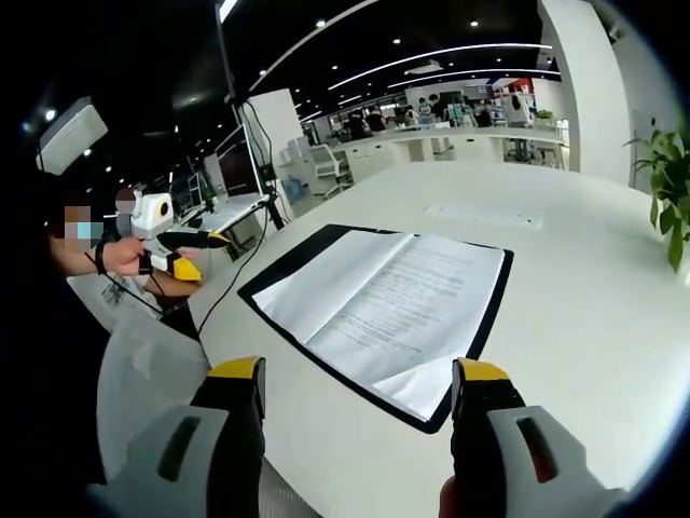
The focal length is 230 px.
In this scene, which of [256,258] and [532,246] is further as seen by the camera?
[256,258]

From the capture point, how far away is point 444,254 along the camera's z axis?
364 mm

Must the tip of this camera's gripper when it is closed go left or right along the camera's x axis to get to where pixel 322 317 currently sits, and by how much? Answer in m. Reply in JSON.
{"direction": "left", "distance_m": 0.049}

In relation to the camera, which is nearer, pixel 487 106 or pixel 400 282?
pixel 400 282

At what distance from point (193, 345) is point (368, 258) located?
385mm

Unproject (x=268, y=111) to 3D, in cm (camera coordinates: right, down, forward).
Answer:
(-172.4, -307.3, 361.8)

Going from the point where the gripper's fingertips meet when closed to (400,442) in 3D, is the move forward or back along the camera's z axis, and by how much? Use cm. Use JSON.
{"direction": "forward", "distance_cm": 3.5}

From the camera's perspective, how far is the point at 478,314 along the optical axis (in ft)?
0.82

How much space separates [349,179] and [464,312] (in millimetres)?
3493

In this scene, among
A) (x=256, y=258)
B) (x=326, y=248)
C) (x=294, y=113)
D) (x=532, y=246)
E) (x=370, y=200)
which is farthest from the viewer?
(x=294, y=113)

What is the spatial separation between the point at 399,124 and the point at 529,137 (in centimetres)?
384.8

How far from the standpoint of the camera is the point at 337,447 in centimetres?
17.0

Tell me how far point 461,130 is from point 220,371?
306.0cm

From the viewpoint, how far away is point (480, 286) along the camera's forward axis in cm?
28.6

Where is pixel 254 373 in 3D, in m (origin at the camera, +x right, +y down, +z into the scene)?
(-0.037, 0.042, 0.073)

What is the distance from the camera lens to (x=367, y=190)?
0.84m

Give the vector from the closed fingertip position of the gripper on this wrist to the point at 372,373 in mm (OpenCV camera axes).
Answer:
(16, 58, 101)

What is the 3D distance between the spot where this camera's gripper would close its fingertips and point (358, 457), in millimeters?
125

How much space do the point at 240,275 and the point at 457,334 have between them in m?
0.52

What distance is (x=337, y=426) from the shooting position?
19.0 centimetres

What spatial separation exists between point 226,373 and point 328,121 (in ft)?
19.84

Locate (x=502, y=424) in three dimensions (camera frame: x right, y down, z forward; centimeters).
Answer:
(3.9, 4.2, 3.9)

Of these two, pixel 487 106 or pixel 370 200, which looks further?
pixel 487 106

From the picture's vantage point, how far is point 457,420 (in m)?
0.06

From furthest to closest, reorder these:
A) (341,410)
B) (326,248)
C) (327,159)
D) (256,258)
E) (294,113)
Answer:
1. (294,113)
2. (327,159)
3. (256,258)
4. (326,248)
5. (341,410)

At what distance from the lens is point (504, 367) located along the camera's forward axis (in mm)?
186

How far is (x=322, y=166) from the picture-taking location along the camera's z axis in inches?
129.39
